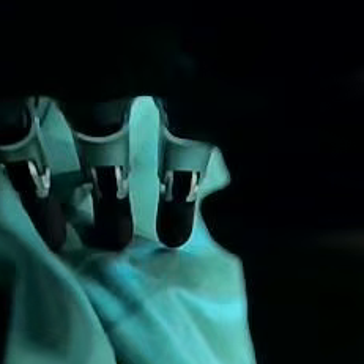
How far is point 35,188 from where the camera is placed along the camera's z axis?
133mm

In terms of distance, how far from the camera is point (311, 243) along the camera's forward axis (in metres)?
0.065

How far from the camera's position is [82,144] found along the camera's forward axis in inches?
5.38

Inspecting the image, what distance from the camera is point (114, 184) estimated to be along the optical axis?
0.483ft

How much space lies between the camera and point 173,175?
14.9 cm

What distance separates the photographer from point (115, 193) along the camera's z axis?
15.0 centimetres

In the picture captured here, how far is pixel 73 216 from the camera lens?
0.549 ft
